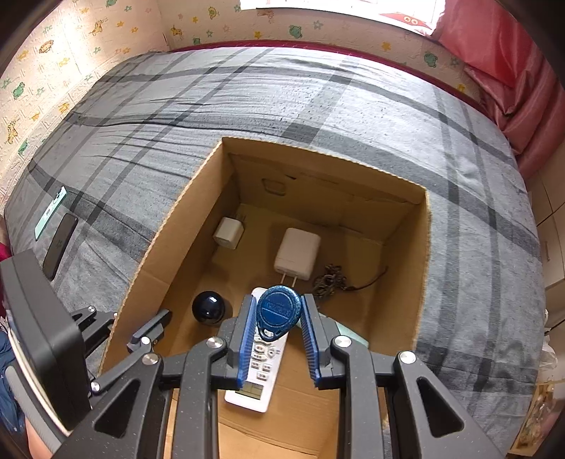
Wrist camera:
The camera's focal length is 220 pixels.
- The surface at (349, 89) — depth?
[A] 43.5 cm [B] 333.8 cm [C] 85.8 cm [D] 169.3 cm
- [A] 43.5 cm
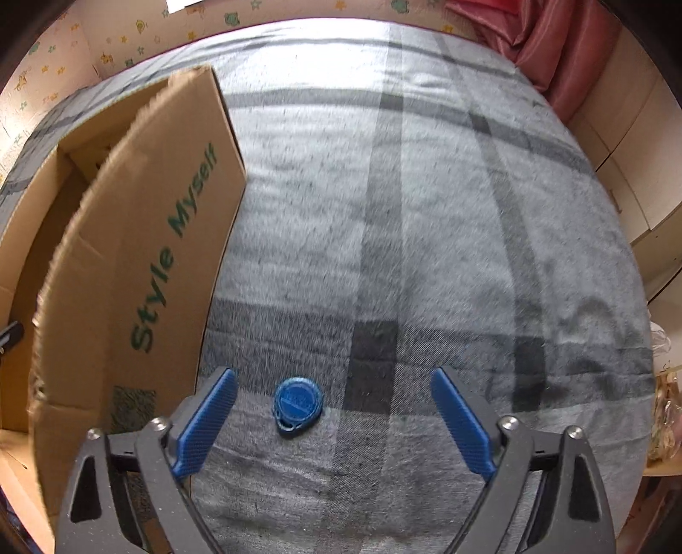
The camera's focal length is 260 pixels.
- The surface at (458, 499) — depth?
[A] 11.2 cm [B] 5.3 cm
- [A] 11.2 cm
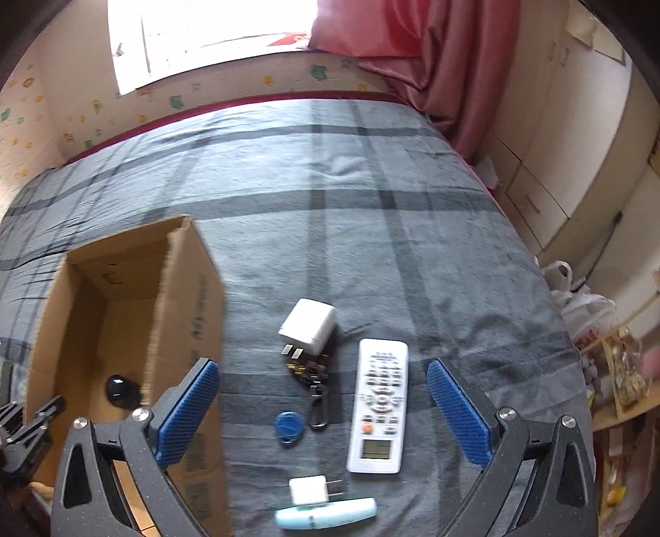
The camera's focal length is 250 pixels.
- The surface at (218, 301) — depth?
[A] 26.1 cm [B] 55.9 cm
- [A] 26.1 cm
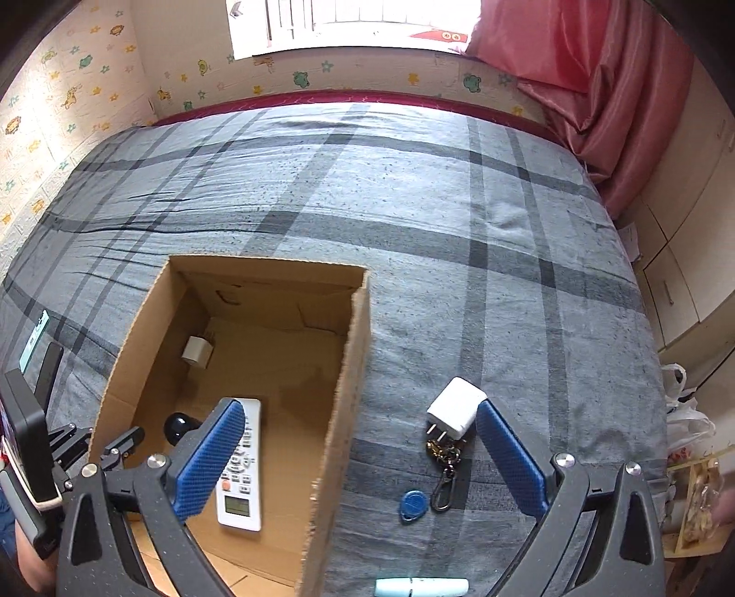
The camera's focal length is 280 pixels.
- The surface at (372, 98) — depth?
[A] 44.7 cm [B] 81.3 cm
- [B] 81.3 cm
